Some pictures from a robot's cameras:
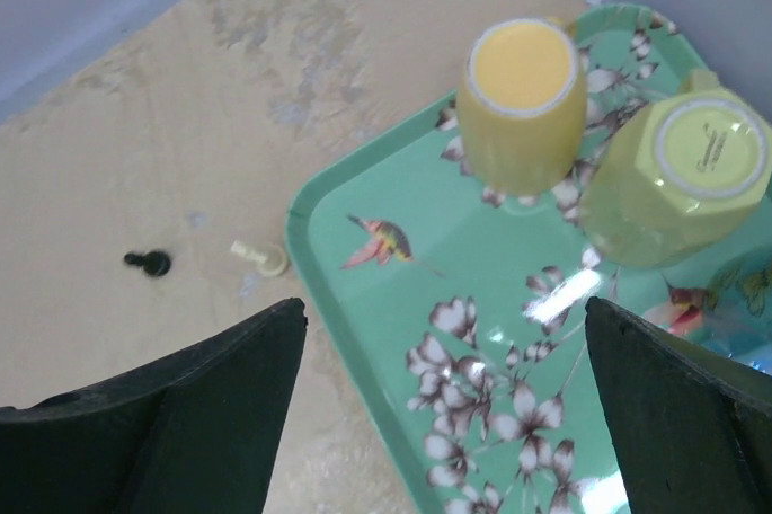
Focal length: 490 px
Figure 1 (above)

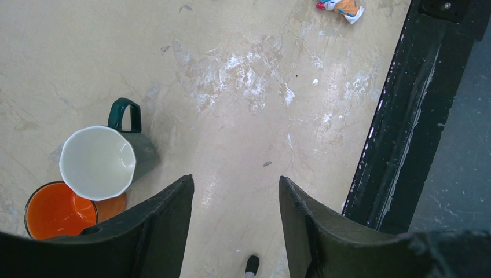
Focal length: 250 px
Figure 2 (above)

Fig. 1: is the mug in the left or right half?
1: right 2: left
1
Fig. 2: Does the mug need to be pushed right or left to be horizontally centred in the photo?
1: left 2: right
2
